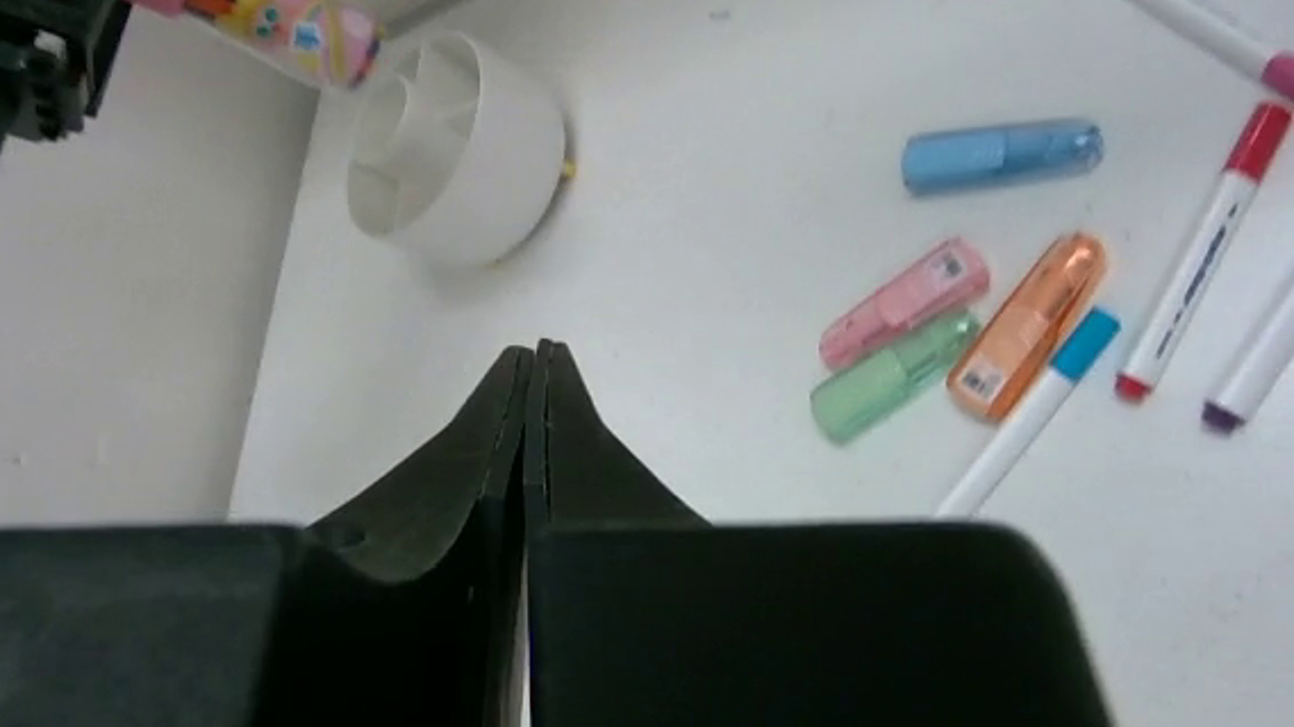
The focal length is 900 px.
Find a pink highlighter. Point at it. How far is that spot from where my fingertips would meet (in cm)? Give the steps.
Where the fingertips would meet: at (539, 364), depth ≈ 14.9 cm
Pink highlighter: at (947, 276), depth ≈ 40.2 cm
Forward = object depth - fingertip depth = 40.2 - 14.9 = 25.3 cm
Right of the fingertips ≈ 17.4 cm
Down from the fingertips ≈ -0.7 cm
Distance = √(forward² + right² + down²) = √(25.3² + 17.4² + (-0.7)²) = 30.7 cm
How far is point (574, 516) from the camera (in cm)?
7.9
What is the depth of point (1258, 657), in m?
0.294
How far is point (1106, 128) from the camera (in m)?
0.381
